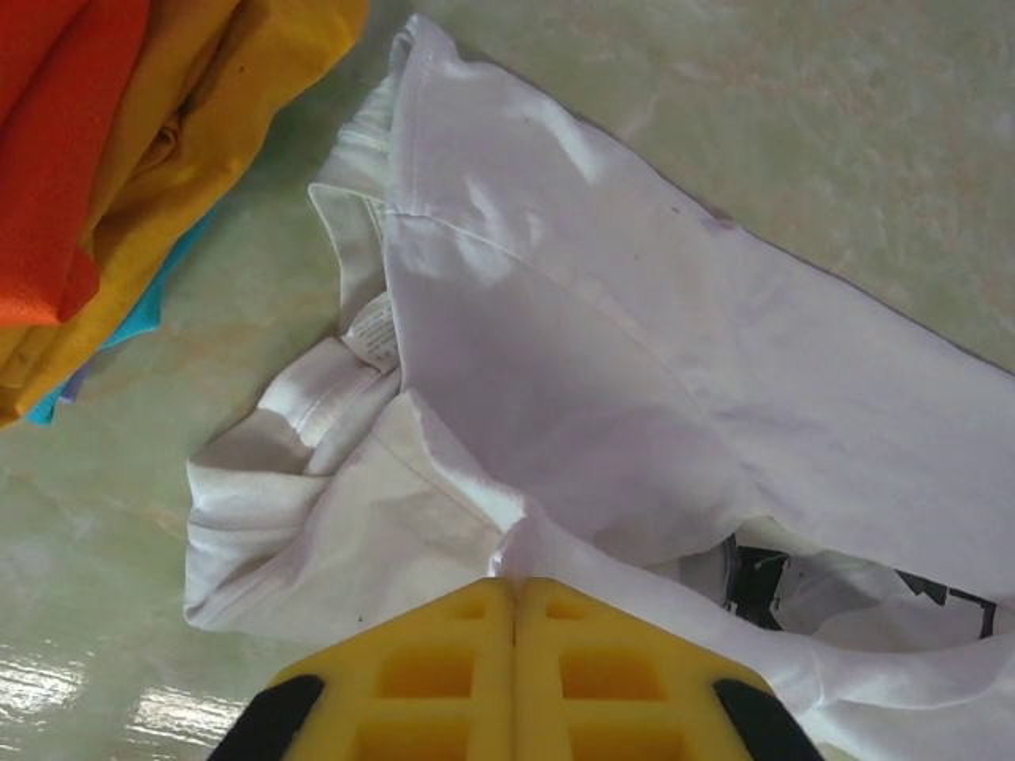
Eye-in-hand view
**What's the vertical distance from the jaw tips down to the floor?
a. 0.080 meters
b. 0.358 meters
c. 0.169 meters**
c.

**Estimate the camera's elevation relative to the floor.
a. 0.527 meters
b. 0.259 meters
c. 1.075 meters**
b.

